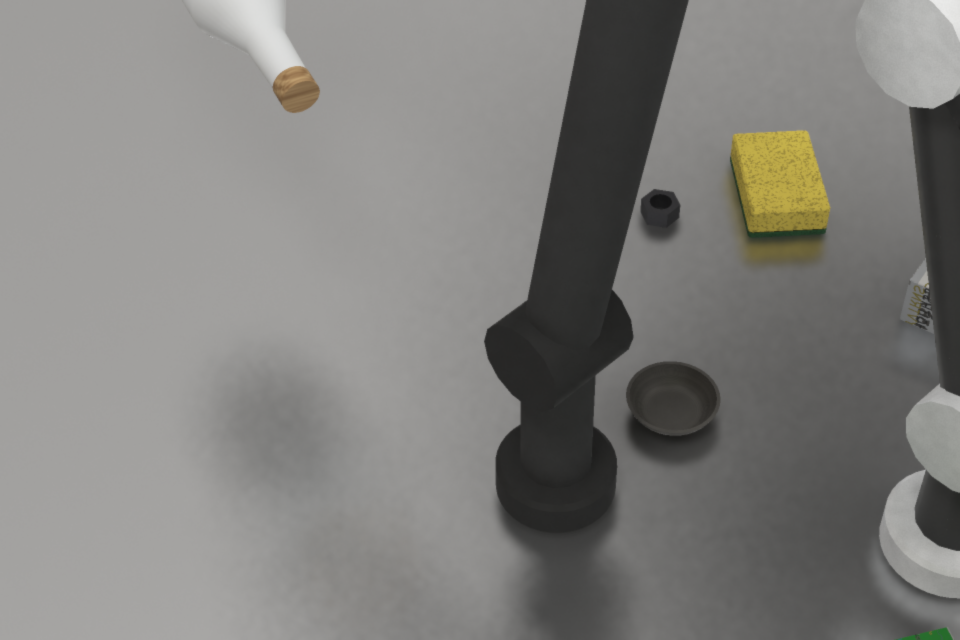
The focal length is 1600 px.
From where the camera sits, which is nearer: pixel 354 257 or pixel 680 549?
pixel 680 549

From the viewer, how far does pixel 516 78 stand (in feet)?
5.401

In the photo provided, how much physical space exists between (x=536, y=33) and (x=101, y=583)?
77.2 cm

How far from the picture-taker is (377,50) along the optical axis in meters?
1.683

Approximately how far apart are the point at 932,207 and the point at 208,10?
21.52 inches

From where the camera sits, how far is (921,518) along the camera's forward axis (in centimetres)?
120.4

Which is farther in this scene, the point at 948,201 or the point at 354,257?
the point at 354,257

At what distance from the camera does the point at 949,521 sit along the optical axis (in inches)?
46.30

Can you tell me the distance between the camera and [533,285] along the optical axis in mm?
1099

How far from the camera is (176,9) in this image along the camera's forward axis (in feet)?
5.709

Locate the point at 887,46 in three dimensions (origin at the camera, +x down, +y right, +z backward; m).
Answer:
(-0.164, 0.244, -0.959)

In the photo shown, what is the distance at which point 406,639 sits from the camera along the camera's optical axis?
1.195m

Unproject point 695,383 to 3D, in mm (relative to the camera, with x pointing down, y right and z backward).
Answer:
(53, 181, -1345)

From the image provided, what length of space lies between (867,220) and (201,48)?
2.340ft

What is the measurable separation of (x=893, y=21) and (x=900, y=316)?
504mm

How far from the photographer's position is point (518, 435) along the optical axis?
4.203ft

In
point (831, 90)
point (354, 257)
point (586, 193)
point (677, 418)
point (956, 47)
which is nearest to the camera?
point (956, 47)

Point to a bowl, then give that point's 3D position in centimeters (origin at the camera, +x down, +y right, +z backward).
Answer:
[673, 398], at (6.6, 16.3, -134.4)
